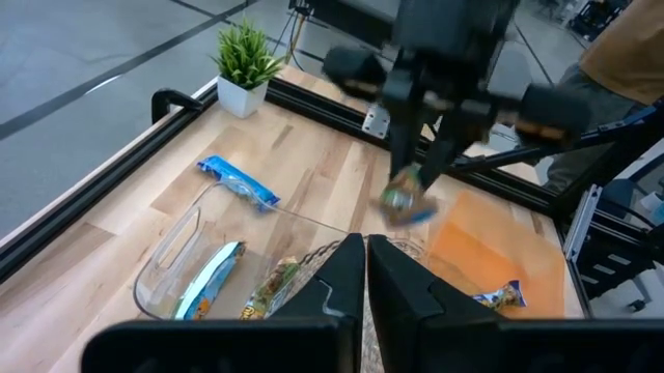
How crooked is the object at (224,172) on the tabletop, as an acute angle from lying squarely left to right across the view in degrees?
30

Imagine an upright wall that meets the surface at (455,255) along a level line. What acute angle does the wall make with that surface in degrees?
89

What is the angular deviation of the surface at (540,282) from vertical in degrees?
7

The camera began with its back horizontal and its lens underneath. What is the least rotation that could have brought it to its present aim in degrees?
48

